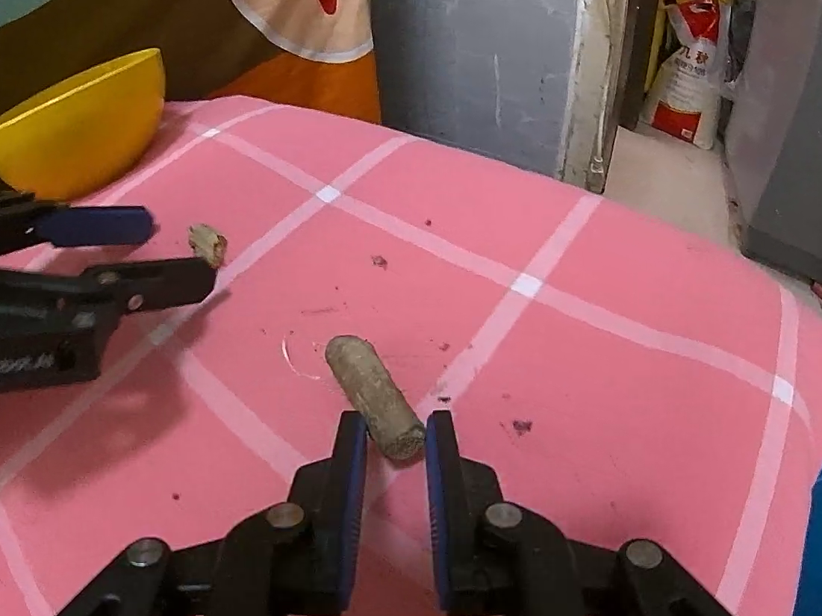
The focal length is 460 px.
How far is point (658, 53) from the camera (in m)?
1.02
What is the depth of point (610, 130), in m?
0.56
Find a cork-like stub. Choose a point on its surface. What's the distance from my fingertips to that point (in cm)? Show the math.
Where the fingertips would meet: pixel (395, 440), depth: about 12.9 cm
Cork-like stub: pixel (375, 396), depth: about 12.2 cm
Forward = object depth - fingertip depth = 12.2 - 12.9 = -0.7 cm
Right of the fingertips: about -0.6 cm
Down from the fingertips: about -1.4 cm
Total distance = sqrt(forward^2 + right^2 + down^2) = sqrt((-0.7)^2 + (-0.6)^2 + (-1.4)^2) = 1.7 cm
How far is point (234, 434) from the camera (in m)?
0.14
